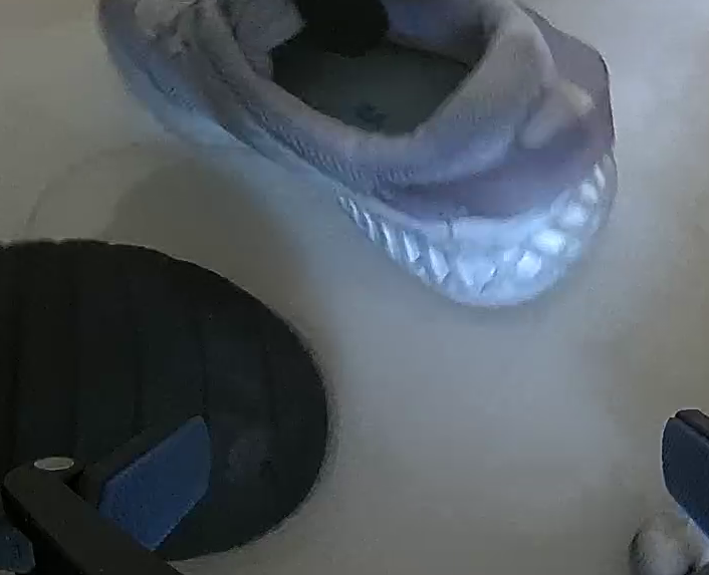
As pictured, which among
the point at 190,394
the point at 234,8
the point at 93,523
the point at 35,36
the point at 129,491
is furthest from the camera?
the point at 35,36

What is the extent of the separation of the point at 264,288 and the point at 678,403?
0.472 ft

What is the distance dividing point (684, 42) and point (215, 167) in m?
0.186

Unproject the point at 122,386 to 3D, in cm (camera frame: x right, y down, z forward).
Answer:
(-6.7, 2.9, 20.8)

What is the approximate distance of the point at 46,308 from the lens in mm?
218

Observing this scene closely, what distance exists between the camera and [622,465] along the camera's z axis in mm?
212

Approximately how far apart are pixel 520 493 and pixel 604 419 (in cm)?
3.4

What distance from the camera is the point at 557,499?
21.4cm

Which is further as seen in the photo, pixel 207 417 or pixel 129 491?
pixel 207 417

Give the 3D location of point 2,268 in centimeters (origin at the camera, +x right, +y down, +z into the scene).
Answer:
(-11.6, -0.5, 22.8)

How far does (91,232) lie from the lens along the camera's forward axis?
29.3 cm

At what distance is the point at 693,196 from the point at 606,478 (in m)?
0.099

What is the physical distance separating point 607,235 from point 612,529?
9.5cm

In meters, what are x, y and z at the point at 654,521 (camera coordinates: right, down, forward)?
(0.085, 0.069, 0.199)

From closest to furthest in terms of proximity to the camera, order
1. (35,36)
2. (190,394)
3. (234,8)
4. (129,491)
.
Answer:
(129,491) < (234,8) < (190,394) < (35,36)

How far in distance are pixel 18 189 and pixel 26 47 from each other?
0.275 feet

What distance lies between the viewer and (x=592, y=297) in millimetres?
231

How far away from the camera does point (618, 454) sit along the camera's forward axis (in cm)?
21.4

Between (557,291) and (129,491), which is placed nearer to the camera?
(129,491)

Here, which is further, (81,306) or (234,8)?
(81,306)

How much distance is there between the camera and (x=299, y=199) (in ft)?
0.888

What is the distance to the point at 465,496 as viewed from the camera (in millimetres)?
222

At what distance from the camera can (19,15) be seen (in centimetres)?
35.4
